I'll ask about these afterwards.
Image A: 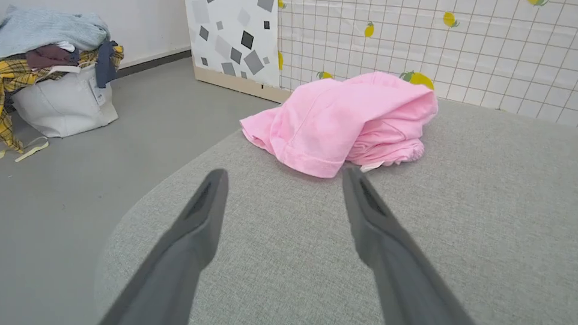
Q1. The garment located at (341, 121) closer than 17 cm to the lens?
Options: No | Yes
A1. No

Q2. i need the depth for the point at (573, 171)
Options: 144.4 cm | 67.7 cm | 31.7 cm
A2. 31.7 cm

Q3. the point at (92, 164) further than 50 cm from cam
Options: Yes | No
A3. Yes

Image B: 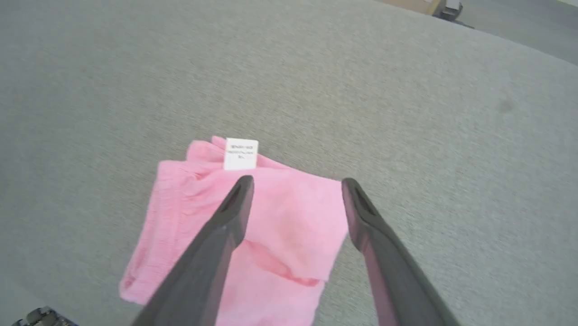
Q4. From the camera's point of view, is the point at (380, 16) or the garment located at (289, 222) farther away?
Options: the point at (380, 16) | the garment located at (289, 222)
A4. the point at (380, 16)

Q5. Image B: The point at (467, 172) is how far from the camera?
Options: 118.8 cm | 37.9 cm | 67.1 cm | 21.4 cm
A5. 21.4 cm

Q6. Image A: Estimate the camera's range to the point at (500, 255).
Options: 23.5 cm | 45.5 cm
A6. 23.5 cm

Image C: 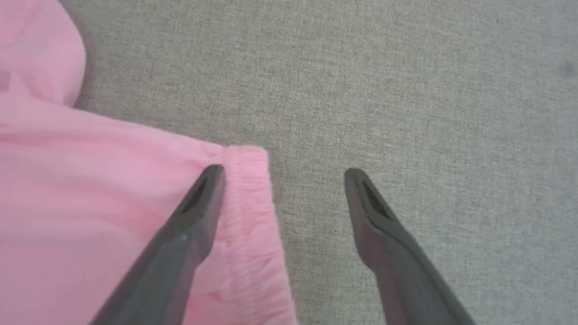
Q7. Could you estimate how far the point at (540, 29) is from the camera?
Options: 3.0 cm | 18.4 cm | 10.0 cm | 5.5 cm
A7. 18.4 cm

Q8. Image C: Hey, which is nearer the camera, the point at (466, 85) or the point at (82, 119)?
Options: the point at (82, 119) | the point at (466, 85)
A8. the point at (82, 119)

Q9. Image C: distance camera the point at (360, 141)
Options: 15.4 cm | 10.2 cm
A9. 15.4 cm

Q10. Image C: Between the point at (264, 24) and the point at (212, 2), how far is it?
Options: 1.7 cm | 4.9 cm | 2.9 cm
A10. 2.9 cm

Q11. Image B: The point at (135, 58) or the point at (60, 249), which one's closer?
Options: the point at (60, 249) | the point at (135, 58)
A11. the point at (60, 249)

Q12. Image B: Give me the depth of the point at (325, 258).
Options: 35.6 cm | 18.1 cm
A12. 18.1 cm

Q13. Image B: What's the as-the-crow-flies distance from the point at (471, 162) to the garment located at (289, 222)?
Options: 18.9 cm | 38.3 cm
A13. 18.9 cm

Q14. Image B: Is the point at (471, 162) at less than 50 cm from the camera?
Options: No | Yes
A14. Yes

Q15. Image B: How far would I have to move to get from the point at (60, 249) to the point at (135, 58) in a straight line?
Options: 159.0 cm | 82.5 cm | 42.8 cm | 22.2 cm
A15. 22.2 cm

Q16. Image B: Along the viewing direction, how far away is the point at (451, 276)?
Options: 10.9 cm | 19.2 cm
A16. 19.2 cm

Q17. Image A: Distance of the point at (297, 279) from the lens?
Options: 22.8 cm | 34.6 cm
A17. 22.8 cm

